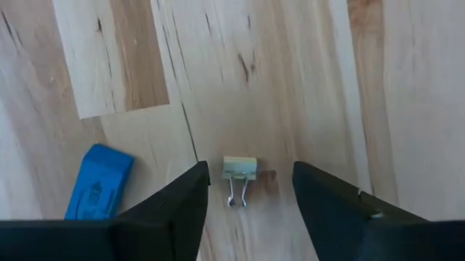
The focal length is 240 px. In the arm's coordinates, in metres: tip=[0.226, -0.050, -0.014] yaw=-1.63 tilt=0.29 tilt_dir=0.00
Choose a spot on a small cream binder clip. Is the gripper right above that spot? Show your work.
Small cream binder clip: pixel (238, 172)
Going straight down, the gripper lands at: (255, 172)
Gap right in the picture: about -0.008 m
Gap up in the picture: about 0.001 m
Picture right, in the arm's axes = (cos(yaw), sin(yaw)) = (cos(-1.63), sin(-1.63)) = (-0.059, -0.998)
Picture up, in the arm's axes = (-sin(yaw), cos(yaw)) = (0.998, -0.059)
Move = gap right * picture right + gap up * picture up = -0.008 * (-0.059, -0.998) + 0.001 * (0.998, -0.059) = (0.001, 0.008) m
New position = tip + move = (0.226, -0.050) + (0.001, 0.008) = (0.227, -0.042) m
Distance to move = sqrt(0.001^2 + 0.008^2) = 0.008 m
Lined up (within 0.02 m)? 0.008 < 0.02, so yes
